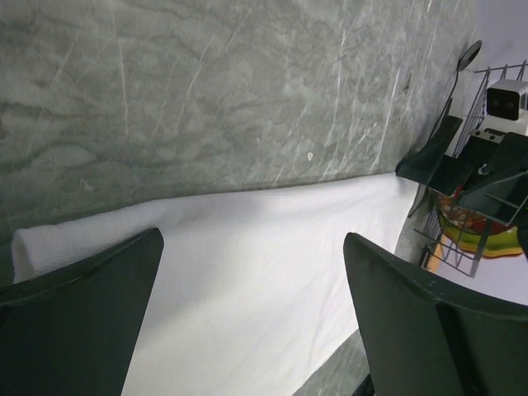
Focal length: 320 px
Forward distance along the approach axis, fingertips to the cloth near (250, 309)?
Approx. 7 millimetres
